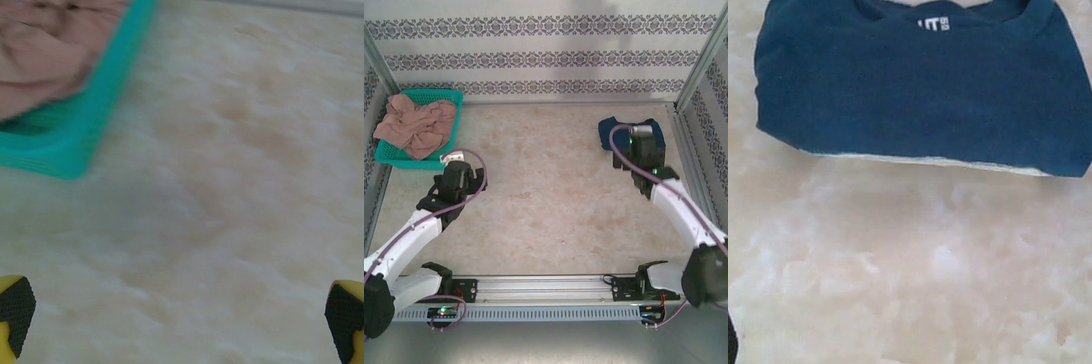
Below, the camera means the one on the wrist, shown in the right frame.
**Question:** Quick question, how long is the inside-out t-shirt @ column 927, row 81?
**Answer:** approx. 238 mm

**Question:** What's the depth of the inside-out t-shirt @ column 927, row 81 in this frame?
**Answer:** approx. 276 mm

